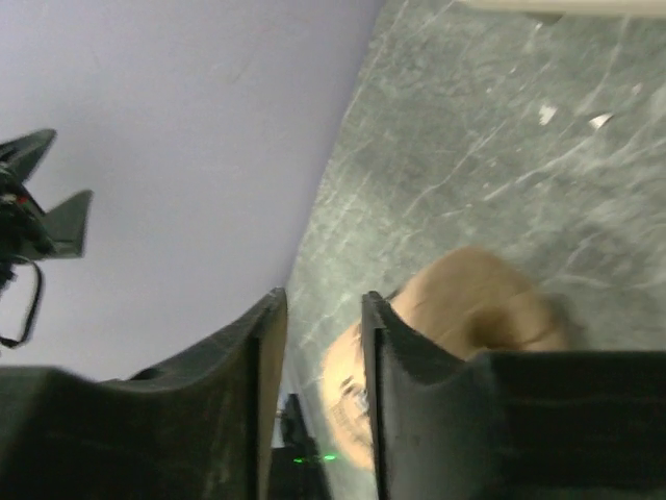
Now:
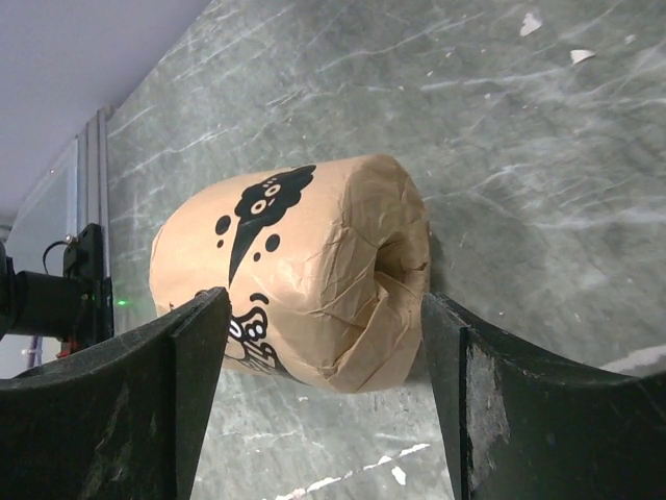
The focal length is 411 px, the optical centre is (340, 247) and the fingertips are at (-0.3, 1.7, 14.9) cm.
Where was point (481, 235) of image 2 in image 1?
[587, 313]
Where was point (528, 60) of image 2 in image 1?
[558, 143]
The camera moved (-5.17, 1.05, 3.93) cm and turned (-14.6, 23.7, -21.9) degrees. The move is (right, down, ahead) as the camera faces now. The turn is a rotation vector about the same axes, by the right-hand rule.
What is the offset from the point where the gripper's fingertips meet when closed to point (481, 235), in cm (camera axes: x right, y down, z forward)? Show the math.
Match in image 1: (587, 313)
Lens distortion: small
Corrected for the turn = (587, 313) rotated by (14.6, -23.7, 21.9) degrees = (376, 252)
Disparity in x = 376 - 481 = -105 px
Pixels from centre = 376 - 340 = 36 px
Depth = (focal length * move right - pixels from centre * move ahead) / disparity = (411 * (-5.17) - 36 * 3.93) / (-105) = (-2124.87 - 141.48) / (-105) = -2266.35 / (-105) = 21.6 cm
Right of the camera = (x - centre x) * depth / focal length = (481 - 340) * 21.6 / 411 = 7.4 cm
Down from the camera = (y - centre y) * depth / focal length = (235 - 247) * 21.6 / 411 = -0.6 cm
From the fingertips = (right, down, depth) - fingertips = (7.4, -0.6, 21.6) - (-0.3, 1.7, 14.9) = (7.7, -2.3, 6.7) cm
Is that point where the fingertips would close? no
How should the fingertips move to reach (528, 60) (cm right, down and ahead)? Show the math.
Match in image 1: (558, 143)
Lens distortion: small
Corrected for the turn = (558, 143) rotated by (14.6, -23.7, 21.9) degrees = (421, 102)
Disparity in x = 421 - 528 = -107 px
Pixels from centre = 421 - 340 = 81 px
Depth = (focal length * move right - pixels from centre * move ahead) / disparity = (411 * (-5.17) - 81 * 3.93) / (-107) = (-2124.87 - 318.33) / (-107) = -2443.2 / (-107) = 22.8 cm
Right of the camera = (x - centre x) * depth / focal length = (528 - 340) * 22.8 / 411 = 10.4 cm
Down from the camera = (y - centre y) * depth / focal length = (60 - 247) * 22.8 / 411 = -10.4 cm
From the fingertips = (right, down, depth) - fingertips = (10.4, -10.4, 22.8) - (-0.3, 1.7, 14.9) = (10.7, -12.1, 7.9) cm
Is that point where the fingertips would close? no
